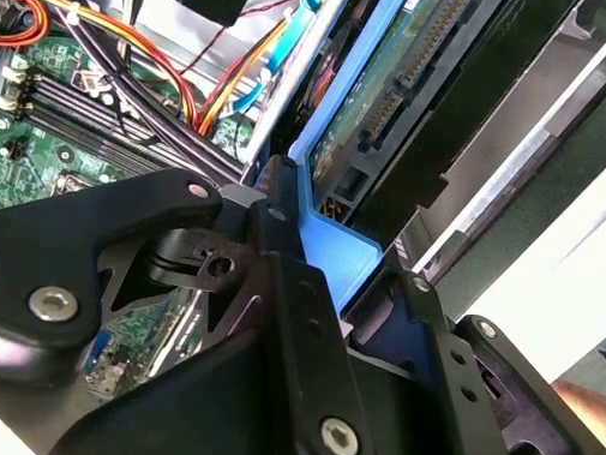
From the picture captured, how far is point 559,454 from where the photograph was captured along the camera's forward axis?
9.5 centimetres

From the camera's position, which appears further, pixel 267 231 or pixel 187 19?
pixel 187 19

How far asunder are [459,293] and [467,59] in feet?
0.29

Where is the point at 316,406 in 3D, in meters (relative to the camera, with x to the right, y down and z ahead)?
(0.002, 0.025, 0.066)

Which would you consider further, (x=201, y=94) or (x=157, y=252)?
(x=201, y=94)

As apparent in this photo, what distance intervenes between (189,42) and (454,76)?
8.48 inches

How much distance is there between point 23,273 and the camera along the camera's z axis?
2.69 inches

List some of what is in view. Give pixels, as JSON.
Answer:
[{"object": "disk", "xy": [385, 70]}]

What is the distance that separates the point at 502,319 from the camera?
41.8cm

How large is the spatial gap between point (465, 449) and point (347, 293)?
0.07 metres

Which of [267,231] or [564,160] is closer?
[267,231]

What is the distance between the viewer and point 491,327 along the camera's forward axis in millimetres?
128

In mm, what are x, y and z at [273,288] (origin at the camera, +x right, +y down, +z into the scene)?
(-6, 11, 87)

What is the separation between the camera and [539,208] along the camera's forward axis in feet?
0.55

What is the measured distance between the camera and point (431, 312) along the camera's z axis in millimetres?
118

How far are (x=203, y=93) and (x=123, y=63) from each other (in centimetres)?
8.1

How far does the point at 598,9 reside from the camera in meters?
0.14

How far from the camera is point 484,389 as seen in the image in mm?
91
